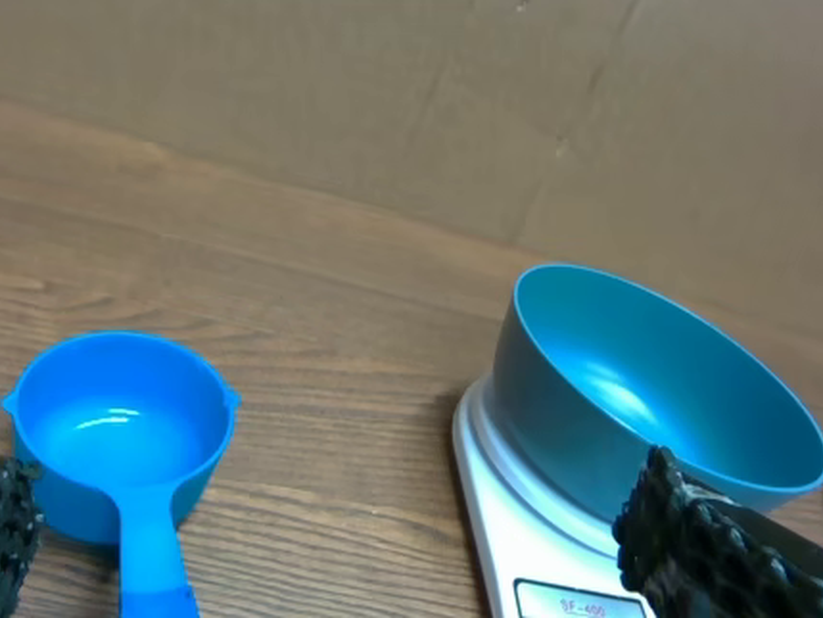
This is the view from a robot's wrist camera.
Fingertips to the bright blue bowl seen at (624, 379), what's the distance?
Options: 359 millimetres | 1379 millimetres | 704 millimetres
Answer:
359 millimetres
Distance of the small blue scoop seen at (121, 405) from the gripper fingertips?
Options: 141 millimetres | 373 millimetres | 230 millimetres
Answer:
230 millimetres
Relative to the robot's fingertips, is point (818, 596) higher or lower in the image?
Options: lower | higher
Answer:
lower
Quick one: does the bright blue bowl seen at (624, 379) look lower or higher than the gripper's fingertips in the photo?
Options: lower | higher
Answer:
higher
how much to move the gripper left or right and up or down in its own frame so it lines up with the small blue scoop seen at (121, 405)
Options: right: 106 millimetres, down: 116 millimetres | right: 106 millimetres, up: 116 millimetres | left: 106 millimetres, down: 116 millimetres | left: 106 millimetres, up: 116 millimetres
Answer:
left: 106 millimetres, down: 116 millimetres
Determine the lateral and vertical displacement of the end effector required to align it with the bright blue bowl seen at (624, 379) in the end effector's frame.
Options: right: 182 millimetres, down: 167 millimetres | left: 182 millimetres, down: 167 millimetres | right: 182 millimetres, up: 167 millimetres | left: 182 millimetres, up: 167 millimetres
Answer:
right: 182 millimetres, down: 167 millimetres
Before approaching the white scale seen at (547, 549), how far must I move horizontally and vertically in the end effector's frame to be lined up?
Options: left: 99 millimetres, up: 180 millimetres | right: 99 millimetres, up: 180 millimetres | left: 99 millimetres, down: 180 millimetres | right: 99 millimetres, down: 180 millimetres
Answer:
right: 99 millimetres, down: 180 millimetres
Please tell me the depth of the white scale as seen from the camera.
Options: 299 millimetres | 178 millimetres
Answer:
299 millimetres
